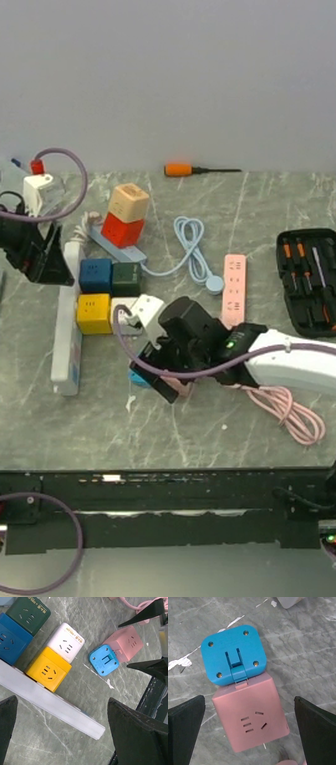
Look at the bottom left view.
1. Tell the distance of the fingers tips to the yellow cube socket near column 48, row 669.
5 inches
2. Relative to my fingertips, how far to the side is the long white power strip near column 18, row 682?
left by 3 inches
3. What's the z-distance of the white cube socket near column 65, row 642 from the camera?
11 inches
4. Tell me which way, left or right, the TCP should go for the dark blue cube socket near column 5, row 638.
left
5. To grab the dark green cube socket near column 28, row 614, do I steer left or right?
left
